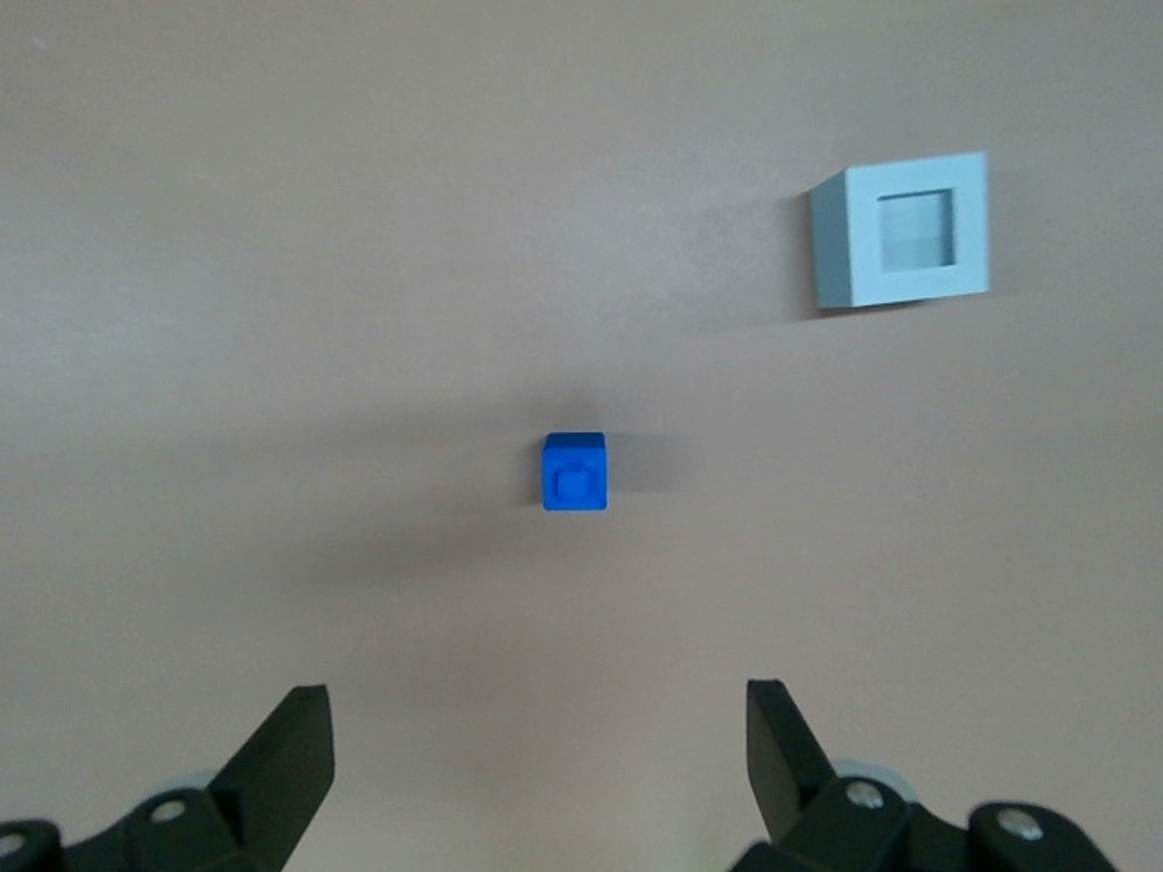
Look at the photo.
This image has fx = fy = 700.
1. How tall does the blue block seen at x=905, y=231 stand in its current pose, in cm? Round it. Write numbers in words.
Eight centimetres
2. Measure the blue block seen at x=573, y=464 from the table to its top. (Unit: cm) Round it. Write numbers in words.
Eight centimetres
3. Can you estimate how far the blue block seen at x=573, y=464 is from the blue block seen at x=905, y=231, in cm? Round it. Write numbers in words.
Twenty-eight centimetres
